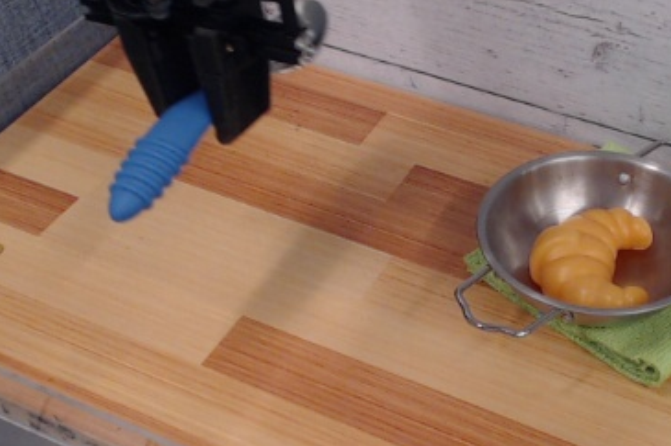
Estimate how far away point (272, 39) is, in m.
0.389
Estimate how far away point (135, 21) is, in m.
0.408
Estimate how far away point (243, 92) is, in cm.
42.2
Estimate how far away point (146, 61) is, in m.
0.417
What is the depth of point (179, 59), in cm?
42.9
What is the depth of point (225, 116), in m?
0.416
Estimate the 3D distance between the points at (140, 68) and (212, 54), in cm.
4.1
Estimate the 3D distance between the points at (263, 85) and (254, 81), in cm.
0.4
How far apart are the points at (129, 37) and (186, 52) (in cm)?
2.5
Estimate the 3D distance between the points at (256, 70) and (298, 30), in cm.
4.1
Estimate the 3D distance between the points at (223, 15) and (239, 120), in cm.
4.1
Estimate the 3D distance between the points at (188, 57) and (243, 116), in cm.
3.4
